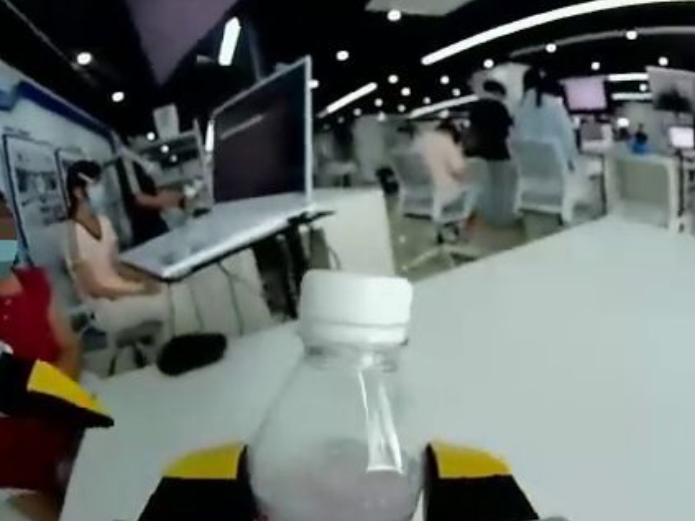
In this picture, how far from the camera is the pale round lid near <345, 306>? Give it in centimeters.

9.0 centimeters.

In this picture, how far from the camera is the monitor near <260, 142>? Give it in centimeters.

55.6 centimeters.

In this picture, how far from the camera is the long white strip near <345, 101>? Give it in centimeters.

427.2 centimeters.

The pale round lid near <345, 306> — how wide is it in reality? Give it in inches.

0.7 inches.

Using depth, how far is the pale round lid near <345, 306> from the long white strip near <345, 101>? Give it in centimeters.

497.4 centimeters.

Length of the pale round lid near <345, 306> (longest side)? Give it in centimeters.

3.0 centimeters.

